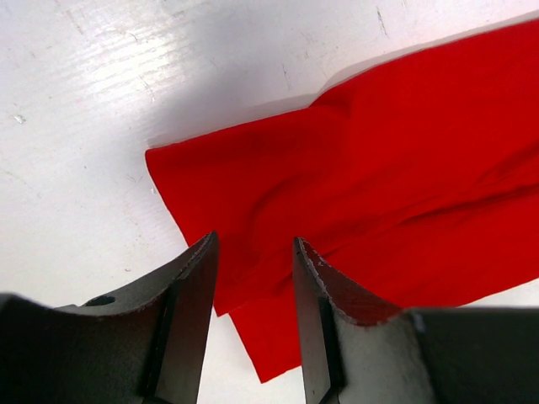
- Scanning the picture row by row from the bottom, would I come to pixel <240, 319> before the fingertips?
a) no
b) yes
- b
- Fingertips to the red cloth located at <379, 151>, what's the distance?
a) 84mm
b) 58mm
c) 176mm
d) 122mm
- d
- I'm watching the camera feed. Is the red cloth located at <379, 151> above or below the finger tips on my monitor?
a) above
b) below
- a
